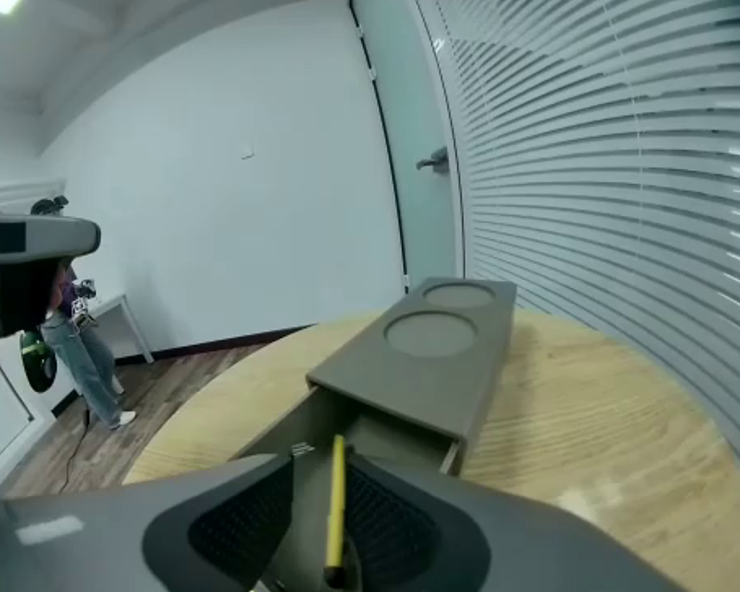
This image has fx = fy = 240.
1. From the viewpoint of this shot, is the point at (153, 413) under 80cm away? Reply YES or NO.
NO
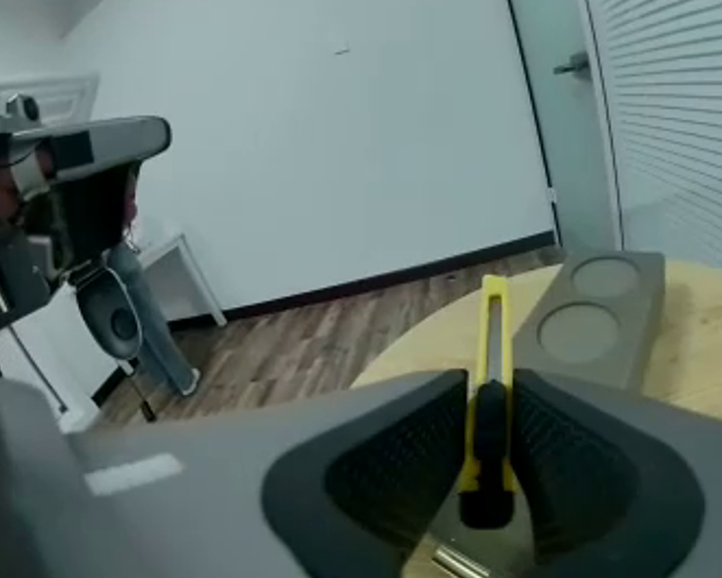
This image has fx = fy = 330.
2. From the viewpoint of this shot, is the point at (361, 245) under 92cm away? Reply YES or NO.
NO
